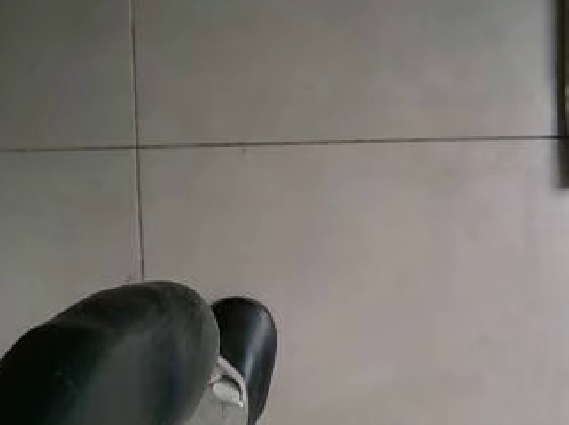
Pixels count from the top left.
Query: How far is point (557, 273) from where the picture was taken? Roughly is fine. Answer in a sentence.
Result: Point (557, 273) appears at a camera distance of 61 cm.
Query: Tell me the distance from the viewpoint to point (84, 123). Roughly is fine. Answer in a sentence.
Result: The distance from the camera to point (84, 123) is 64 cm.
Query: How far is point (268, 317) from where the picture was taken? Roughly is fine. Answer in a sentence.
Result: Seen from the camera, point (268, 317) lies at a depth of 62 cm.
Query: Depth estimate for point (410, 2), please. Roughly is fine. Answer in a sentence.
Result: From the lens, point (410, 2) is about 63 cm away.
